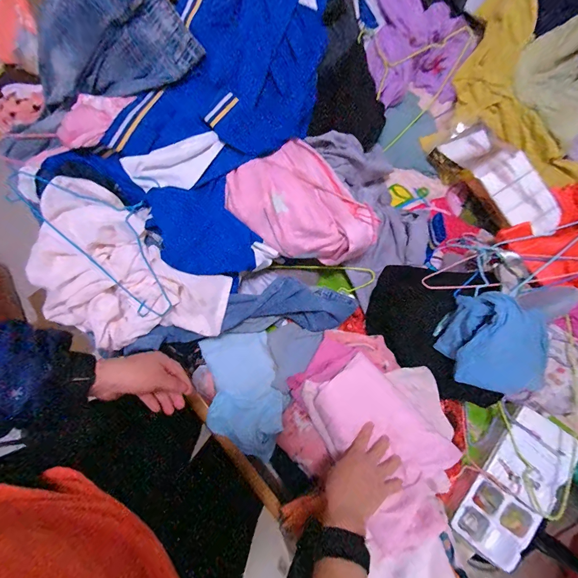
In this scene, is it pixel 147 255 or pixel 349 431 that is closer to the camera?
pixel 349 431

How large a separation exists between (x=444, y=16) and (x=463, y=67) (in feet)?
0.420

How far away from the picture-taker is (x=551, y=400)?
1.980ft

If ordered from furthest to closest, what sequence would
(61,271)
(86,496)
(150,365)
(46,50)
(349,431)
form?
(46,50) → (61,271) → (349,431) → (150,365) → (86,496)

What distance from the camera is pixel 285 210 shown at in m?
0.606

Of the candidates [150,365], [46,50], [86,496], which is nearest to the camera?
[86,496]

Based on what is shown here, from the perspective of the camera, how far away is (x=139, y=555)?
1.003 feet

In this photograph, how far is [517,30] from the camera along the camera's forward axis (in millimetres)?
750

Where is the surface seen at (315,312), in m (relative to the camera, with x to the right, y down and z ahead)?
(0.053, 0.047, 0.627)

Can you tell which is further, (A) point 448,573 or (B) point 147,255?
(B) point 147,255

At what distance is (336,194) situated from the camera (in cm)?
63.5

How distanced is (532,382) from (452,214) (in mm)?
414

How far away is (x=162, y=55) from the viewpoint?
0.604 m

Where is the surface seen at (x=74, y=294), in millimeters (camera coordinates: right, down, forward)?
(-395, 10, 572)

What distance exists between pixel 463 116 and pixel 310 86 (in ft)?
1.280

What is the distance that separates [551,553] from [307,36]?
144.0cm

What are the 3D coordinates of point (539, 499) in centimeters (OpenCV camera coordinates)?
(46.0, 38.6, 57.1)

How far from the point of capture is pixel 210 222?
61.7cm

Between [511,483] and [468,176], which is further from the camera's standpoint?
[468,176]

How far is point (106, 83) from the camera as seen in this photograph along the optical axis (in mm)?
625

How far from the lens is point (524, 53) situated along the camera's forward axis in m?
0.756

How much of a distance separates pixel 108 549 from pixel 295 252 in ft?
1.627

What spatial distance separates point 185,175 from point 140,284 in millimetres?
232
